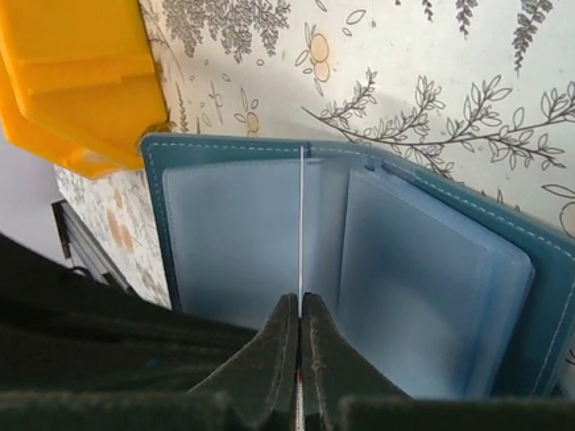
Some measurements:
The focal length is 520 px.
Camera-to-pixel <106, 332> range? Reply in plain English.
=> From the lens, pixel <106, 332> is about 16.9 centimetres away.
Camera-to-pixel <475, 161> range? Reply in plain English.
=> From the lens, pixel <475, 161> is about 14.1 centimetres away.
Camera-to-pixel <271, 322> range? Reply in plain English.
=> From the lens, pixel <271, 322> is about 11.8 centimetres away.
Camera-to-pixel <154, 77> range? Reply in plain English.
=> From the lens, pixel <154, 77> is about 31.2 centimetres away.
